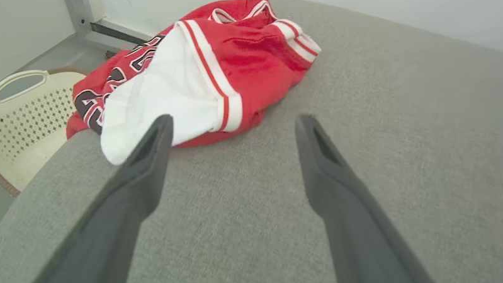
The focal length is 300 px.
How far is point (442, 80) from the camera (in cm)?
31.7
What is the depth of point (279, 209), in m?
0.22
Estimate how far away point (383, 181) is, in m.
0.23
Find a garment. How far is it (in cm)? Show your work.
Pixel: (229, 57)
Endpoints: (101, 138), (298, 26)
Size in the image = sqrt((298 - 101)^2 + (138 - 26)^2) = 227 px
Physical size ≈ 19.1 cm
Distance from the camera = focal length * physical size / size in the image = 300 * 19.1 / 227 = 25.2 cm
